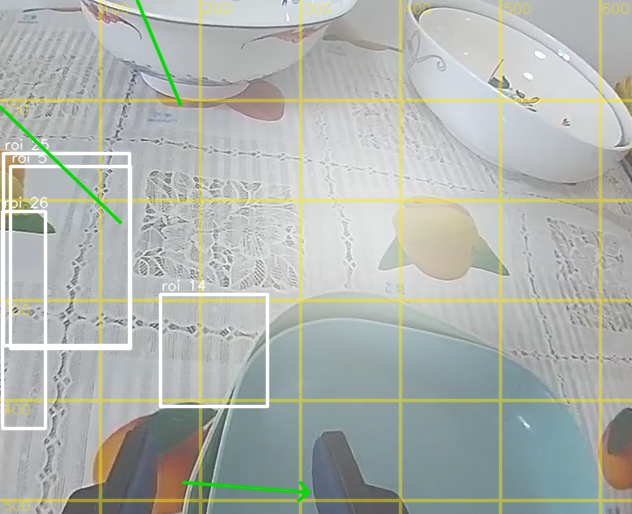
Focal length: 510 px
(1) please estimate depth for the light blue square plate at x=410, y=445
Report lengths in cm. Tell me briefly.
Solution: It's 18.6 centimetres away.
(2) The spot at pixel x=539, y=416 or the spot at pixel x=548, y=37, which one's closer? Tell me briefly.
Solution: Should be the spot at pixel x=539, y=416.
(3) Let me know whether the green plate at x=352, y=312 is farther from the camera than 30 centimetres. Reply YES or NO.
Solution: NO
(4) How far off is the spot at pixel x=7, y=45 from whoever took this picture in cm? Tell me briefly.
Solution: It's 30.7 centimetres away.
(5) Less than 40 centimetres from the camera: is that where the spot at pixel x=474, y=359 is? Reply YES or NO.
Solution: YES
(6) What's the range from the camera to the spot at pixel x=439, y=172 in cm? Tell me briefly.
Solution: Depth: 32.6 centimetres.
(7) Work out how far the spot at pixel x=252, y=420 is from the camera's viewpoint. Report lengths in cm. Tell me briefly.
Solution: It's about 16.6 centimetres away.
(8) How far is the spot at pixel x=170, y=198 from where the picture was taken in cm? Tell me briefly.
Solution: 25.2 centimetres or so.
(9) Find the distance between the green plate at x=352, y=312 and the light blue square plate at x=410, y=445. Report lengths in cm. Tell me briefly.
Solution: About 5.6 centimetres.
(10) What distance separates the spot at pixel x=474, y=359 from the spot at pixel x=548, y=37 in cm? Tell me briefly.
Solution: roughly 34.9 centimetres
